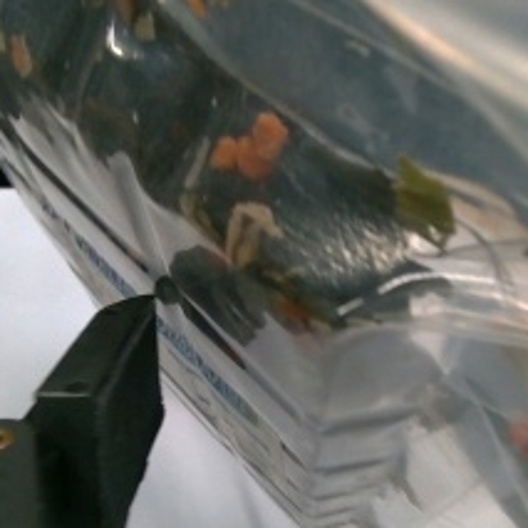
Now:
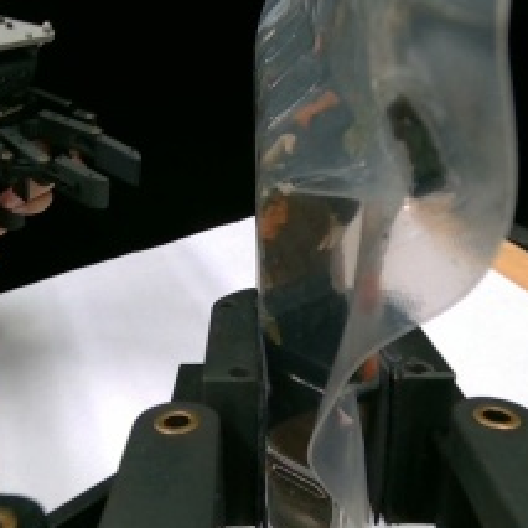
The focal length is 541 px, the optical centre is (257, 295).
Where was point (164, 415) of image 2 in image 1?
on the gripper
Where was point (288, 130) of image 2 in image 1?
moved
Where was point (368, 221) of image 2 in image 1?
moved
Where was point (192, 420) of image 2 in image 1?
on the gripper
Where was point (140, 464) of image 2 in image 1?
on the gripper
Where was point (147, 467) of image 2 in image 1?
on the gripper
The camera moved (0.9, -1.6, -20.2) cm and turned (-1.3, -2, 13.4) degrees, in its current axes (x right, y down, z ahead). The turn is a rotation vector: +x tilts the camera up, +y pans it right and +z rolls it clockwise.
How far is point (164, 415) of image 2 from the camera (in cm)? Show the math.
Same point in image 1: it moves with the camera, so can't triangulate
Depth by eye ~ 7.4 cm
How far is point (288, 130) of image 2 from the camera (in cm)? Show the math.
Same point in image 1: it moved, so can't triangulate
Depth by eye ~ 8.6 cm
